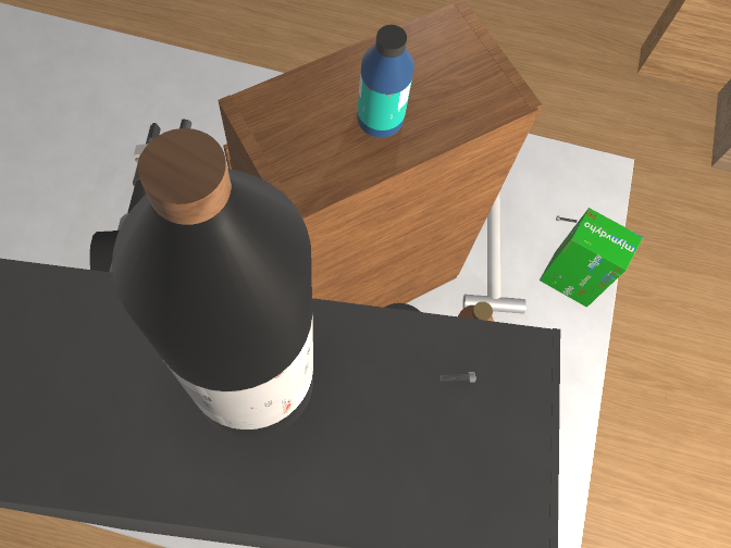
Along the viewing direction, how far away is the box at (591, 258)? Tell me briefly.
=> Depth: 4.0 feet.
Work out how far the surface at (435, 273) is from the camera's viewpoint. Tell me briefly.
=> About 4.1 feet from the camera.
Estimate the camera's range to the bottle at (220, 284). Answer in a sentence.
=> That's 0.9 feet.
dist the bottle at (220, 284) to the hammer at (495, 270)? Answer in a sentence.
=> It comes to 3.6 feet.
